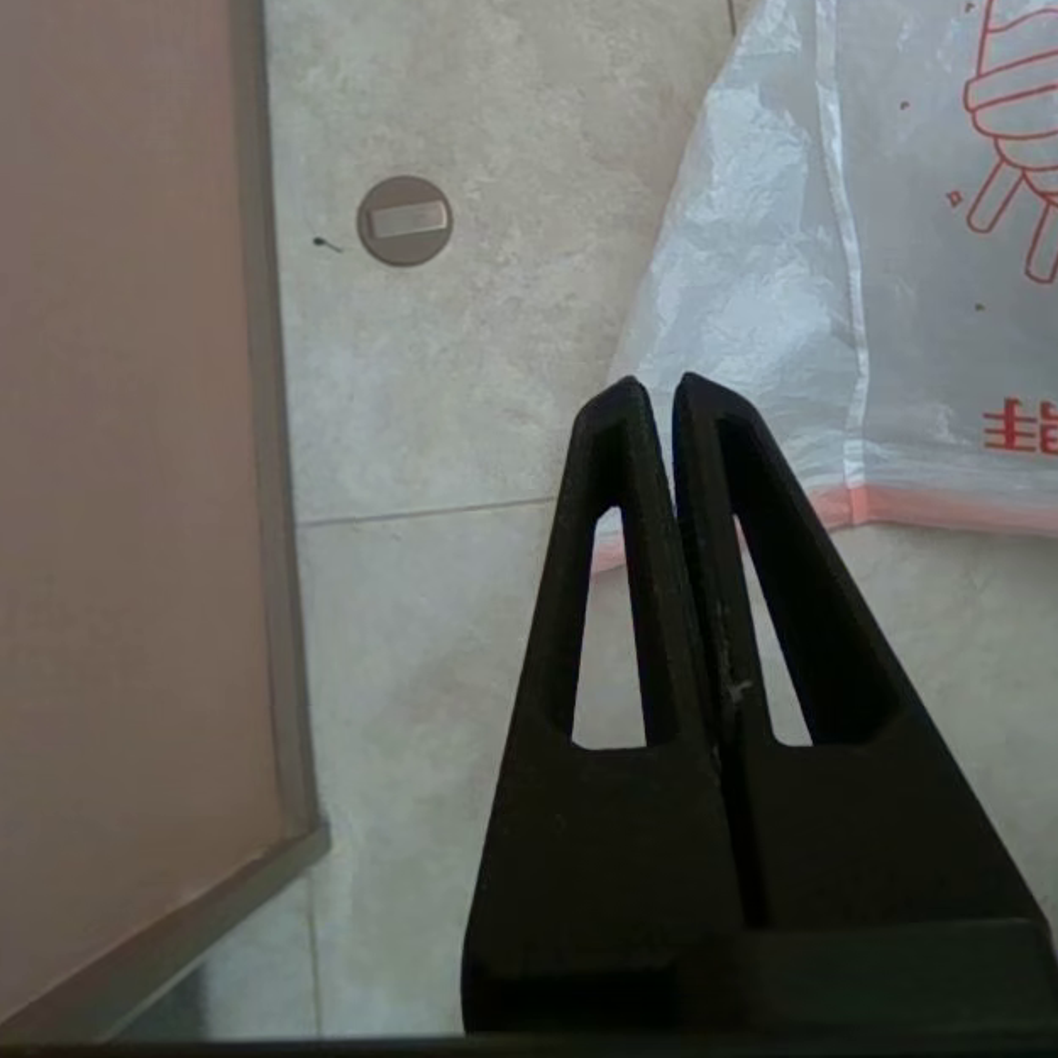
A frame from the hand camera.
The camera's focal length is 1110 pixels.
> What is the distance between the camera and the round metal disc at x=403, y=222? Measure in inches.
27.5 in
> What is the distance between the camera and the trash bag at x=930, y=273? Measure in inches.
22.7 in
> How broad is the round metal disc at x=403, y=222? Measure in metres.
0.058 m
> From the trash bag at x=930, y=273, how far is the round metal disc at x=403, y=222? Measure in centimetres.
32.1 cm
